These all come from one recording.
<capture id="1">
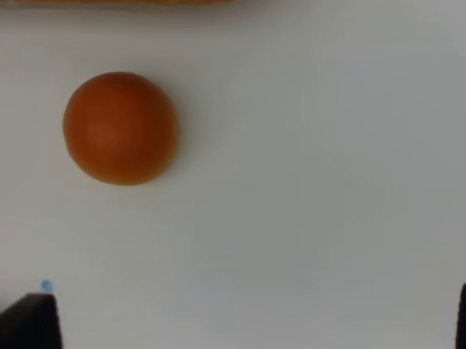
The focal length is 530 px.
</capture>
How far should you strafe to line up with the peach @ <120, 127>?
6.9 centimetres left
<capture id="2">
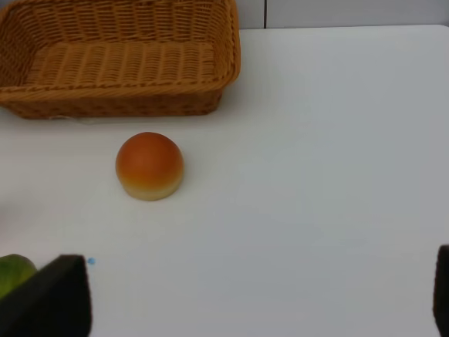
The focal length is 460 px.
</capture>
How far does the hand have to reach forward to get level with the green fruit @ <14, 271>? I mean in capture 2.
Approximately 20.1 centimetres
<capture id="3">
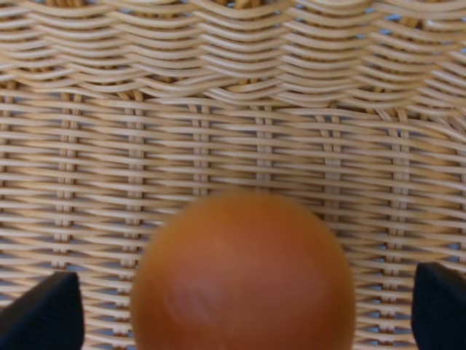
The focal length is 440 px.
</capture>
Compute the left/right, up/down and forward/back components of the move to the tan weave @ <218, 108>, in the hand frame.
0.9 centimetres left, 3.6 centimetres up and 6.1 centimetres forward
